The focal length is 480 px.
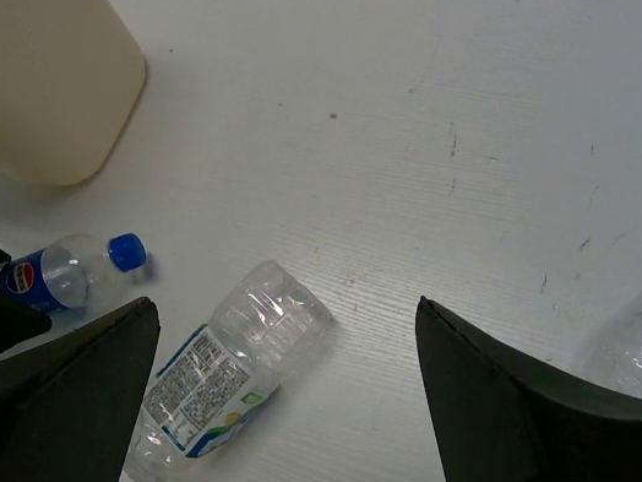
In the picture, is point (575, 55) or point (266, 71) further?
point (266, 71)

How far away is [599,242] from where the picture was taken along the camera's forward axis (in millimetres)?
358

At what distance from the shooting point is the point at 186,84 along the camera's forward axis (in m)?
0.496

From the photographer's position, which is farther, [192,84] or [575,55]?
[192,84]

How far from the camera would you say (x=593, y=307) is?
34.3 centimetres

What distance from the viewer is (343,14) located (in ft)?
1.584

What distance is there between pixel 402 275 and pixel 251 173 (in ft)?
0.550

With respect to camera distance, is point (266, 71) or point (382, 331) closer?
point (382, 331)

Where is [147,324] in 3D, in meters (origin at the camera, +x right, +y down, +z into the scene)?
(-0.050, 0.024, 0.137)

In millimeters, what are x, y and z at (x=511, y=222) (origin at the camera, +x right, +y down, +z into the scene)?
(148, -14, 376)

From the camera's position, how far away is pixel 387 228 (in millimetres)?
396

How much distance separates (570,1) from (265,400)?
16.86 inches

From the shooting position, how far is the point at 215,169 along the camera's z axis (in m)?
0.452

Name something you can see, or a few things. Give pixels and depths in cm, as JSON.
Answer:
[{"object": "bin", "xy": [12, 64], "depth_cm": 36.1}, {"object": "ribbed bottle", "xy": [219, 384], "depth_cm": 31.5}]

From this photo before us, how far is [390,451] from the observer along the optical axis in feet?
1.104

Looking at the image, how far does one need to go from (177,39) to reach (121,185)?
177 millimetres

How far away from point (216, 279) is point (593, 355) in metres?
0.294

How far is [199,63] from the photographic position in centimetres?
50.2
